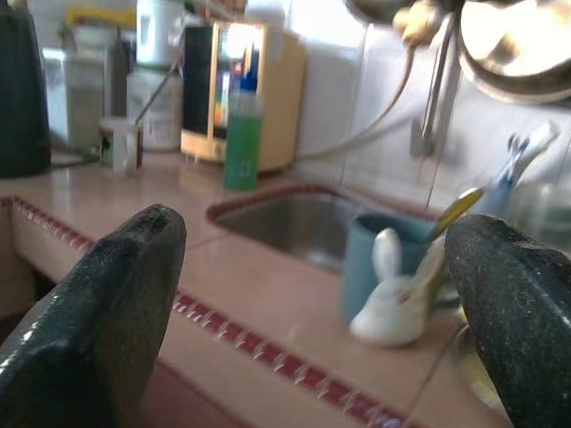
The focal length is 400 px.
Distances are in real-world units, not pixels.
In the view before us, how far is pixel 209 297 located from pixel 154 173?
1.493ft

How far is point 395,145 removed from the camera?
2.586 ft

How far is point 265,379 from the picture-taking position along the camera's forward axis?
0.30m

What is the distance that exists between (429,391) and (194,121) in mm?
714

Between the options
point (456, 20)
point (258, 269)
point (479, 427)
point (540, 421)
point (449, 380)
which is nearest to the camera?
point (540, 421)

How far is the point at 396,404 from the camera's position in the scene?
0.880 ft

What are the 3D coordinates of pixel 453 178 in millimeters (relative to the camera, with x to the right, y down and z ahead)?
(307, -66, 740)

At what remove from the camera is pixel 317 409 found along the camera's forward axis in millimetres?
276

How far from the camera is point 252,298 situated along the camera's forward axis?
374 millimetres

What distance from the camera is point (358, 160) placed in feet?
2.75

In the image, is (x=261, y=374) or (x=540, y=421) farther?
(x=261, y=374)

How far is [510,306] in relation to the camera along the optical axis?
2.91 inches

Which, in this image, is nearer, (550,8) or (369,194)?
(550,8)

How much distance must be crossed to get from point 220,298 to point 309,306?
81 millimetres

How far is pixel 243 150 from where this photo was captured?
0.69m

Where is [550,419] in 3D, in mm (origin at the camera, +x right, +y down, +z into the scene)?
(42, 33, 65)

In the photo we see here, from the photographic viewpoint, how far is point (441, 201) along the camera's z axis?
760 mm

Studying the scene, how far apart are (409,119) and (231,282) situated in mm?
528

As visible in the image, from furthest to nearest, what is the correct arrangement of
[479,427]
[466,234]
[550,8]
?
[550,8], [479,427], [466,234]

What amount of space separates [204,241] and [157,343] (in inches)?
15.99

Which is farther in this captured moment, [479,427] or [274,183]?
[274,183]

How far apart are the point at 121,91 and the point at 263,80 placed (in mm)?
447

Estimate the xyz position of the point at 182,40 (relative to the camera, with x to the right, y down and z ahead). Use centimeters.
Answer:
(-21.9, -36.8, 83.9)
